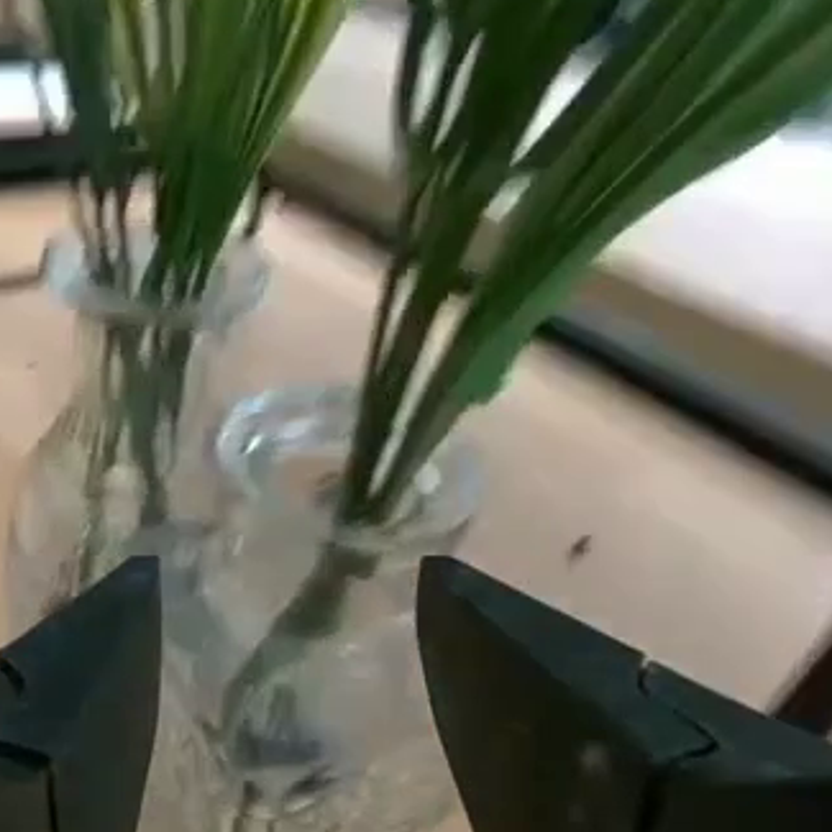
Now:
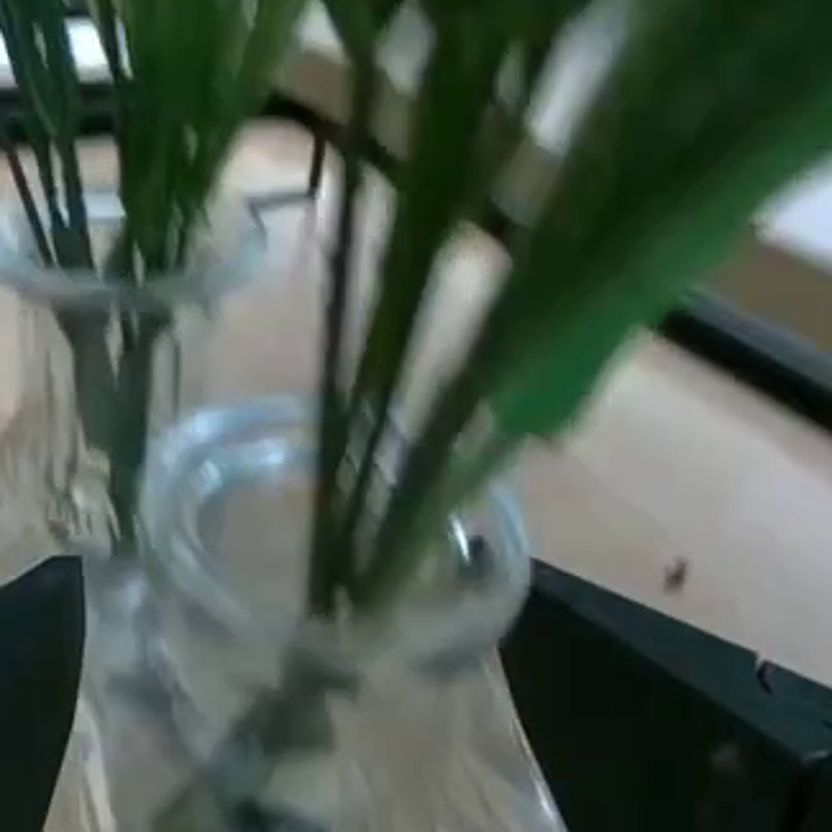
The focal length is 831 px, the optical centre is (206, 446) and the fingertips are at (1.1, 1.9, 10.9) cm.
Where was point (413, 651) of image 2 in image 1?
[407, 548]
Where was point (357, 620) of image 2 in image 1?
[372, 526]
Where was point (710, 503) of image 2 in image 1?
[603, 487]
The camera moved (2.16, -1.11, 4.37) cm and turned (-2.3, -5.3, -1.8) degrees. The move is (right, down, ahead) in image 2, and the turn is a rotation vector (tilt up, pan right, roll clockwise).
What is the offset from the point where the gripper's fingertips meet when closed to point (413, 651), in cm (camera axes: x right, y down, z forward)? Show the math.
In image 1: (407, 548)
Lens distortion: small
Corrected for the turn = (407, 548) rotated by (2.3, 5.3, 1.8) degrees = (486, 524)
Disparity in y = 524 − 651 = -127 px
Pixels from centre = 524 − 446 = 78 px
Depth = (focal length × move down − pixels from centre × move ahead) / disparity = (831 × (-1.11) − 78 × 4.37) / (-127) = (-922.41 − 340.86) / (-127) = -1263.27 / (-127) = 9.9 cm
Right of the camera = (x − centre x) × depth / focal length = (413 − 206) × 9.9 / 831 = 2.5 cm
Down from the camera = (y − centre y) × depth / focal length = (651 − 446) × 9.9 / 831 = 2.4 cm
From the fingertips = (right, down, depth) − fingertips = (2.5, 2.4, 9.9) − (1.1, 1.9, 10.9) = (1.4, 0.5, -1.0) cm
Between the fingers? yes
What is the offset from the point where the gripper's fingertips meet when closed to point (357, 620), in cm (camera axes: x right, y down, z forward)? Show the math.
In image 1: (372, 526)
Lens distortion: small
Corrected for the turn = (372, 526) rotated by (2.3, 5.3, 1.8) degrees = (451, 500)
Disparity in y = 500 − 620 = -120 px
Pixels from centre = 500 − 446 = 54 px
Depth = (focal length × move down − pixels from centre × move ahead) / disparity = (831 × (-1.11) − 54 × 4.37) / (-120) = (-922.41 − 235.98) / (-120) = -1158.39 / (-120) = 9.7 cm
Right of the camera = (x − centre x) × depth / focal length = (357 − 206) × 9.7 / 831 = 1.8 cm
Down from the camera = (y − centre y) × depth / focal length = (620 − 446) × 9.7 / 831 = 2.0 cm
From the fingertips = (right, down, depth) − fingertips = (1.8, 2.0, 9.7) − (1.1, 1.9, 10.9) = (0.7, 0.1, -1.2) cm
Between the fingers? yes
